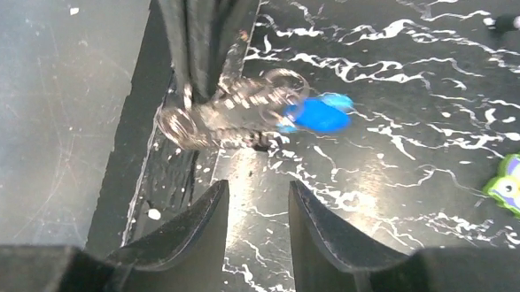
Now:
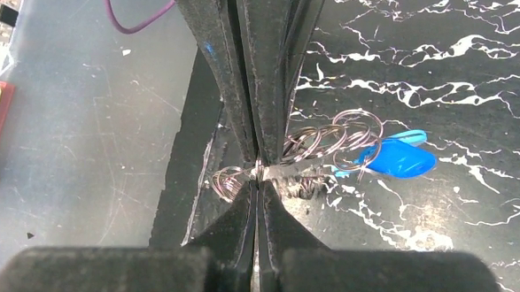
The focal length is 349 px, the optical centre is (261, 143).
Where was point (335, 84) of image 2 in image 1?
[281, 56]
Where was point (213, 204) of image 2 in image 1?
[162, 166]
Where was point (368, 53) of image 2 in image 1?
[312, 29]
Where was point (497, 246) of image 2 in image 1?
[409, 204]
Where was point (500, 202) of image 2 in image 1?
[414, 167]
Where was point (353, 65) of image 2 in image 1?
[297, 39]
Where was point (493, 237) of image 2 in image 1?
[406, 197]
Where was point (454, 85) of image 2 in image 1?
[385, 63]
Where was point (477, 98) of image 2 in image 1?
[402, 76]
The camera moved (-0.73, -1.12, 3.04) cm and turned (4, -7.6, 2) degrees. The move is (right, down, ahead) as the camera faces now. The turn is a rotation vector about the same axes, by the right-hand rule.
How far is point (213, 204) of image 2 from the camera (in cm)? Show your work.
Same point in image 1: (162, 166)
Lens distortion: small
Without the rotation = (162, 166) rotated by (-4, 7.6, -2) degrees = (211, 192)
Parallax in y = 192 - 204 = -12 px
Pixels from centre = 192 - 143 = 49 px
Depth = (focal length × move down - pixels from centre × move ahead) / parallax = (349 × (-1.12) - 49 × 3.04) / (-12) = (-390.88 - 148.96) / (-12) = -539.84 / (-12) = 45.0 cm
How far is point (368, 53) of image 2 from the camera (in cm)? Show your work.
Same point in image 1: (312, 29)
Lens distortion: small
Without the rotation = (312, 29) rotated by (-4, 7.6, -2) degrees = (355, 50)
Parallax in x = 355 - 368 = -13 px
Pixels from centre = 355 - 261 = 94 px
Depth = (focal length × move right - pixels from centre × move ahead) / parallax = (349 × (-0.73) - 94 × 3.04) / (-13) = (-254.77 - 285.76) / (-13) = -540.53 / (-13) = 41.6 cm
